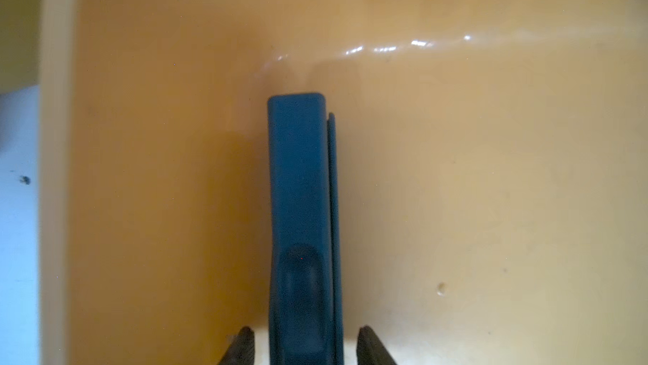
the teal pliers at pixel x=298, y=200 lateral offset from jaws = Left by 0.2 centimetres.
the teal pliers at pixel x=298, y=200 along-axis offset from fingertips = 0.8 centimetres.
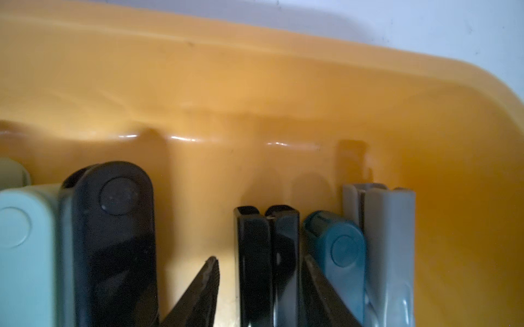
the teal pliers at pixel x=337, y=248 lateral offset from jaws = Right by 4.2 centimetres.
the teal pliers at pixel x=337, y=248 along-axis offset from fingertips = 0.9 centimetres.
